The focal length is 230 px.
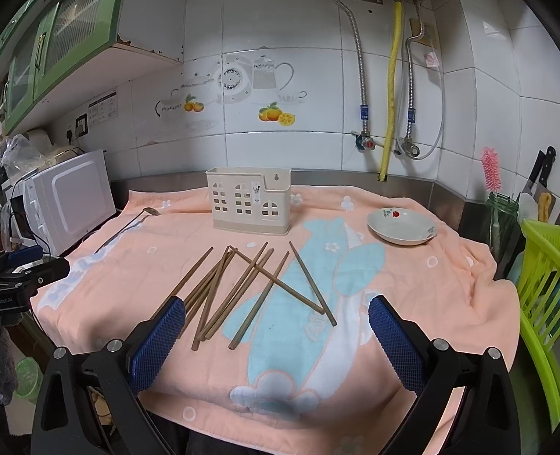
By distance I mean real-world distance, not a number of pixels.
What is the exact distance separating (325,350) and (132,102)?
33.49 inches

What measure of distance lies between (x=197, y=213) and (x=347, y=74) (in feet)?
1.922

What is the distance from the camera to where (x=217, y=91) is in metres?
0.542

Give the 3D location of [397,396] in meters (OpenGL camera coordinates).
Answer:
(0.136, -0.191, -0.179)

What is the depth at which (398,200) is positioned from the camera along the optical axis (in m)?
0.579

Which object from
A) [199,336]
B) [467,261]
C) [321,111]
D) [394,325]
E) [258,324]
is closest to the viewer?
[394,325]

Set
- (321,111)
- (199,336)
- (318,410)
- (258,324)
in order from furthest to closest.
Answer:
1. (321,111)
2. (258,324)
3. (199,336)
4. (318,410)

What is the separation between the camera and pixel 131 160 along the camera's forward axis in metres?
0.650

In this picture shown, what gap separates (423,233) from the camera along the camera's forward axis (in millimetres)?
480

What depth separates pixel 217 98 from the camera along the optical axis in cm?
55.2

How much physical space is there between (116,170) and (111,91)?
12.18 inches

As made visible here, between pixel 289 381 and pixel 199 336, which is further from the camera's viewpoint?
pixel 199 336

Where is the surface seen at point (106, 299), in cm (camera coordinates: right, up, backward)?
(-31.7, -12.9, -30.7)

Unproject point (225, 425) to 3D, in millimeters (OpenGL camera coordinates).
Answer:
(-61, -224, -178)

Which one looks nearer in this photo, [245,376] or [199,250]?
[245,376]

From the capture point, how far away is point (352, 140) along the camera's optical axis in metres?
0.579

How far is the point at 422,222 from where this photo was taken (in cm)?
51.1

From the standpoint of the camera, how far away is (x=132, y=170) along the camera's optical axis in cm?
66.7

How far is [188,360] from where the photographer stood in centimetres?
23.2

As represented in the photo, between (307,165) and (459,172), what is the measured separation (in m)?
0.447

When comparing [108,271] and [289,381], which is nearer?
[289,381]

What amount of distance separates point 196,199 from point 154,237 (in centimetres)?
18.6

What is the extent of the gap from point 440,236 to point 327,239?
27.1 centimetres
